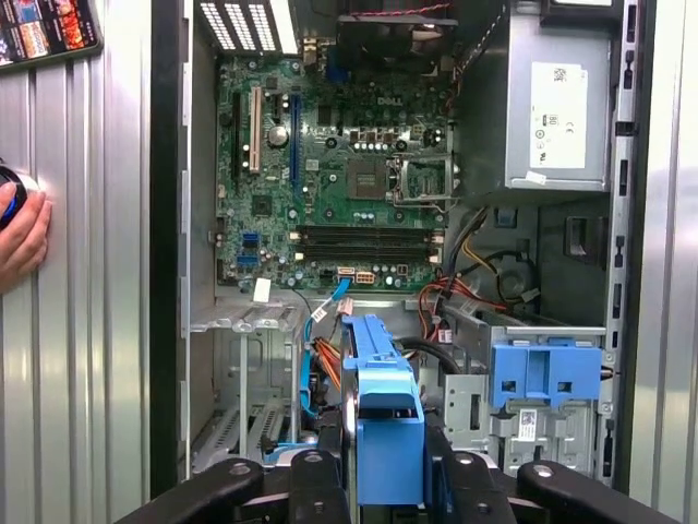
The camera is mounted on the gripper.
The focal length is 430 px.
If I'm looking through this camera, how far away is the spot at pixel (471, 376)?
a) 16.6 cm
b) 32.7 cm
b
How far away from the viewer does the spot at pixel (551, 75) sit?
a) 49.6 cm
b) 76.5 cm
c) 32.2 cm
c
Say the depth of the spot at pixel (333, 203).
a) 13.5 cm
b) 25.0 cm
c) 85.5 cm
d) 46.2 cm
d
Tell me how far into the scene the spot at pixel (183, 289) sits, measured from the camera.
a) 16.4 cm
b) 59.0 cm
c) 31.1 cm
c
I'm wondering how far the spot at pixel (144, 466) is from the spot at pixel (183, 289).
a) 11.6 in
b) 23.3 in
a
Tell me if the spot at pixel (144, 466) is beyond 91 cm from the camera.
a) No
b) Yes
a
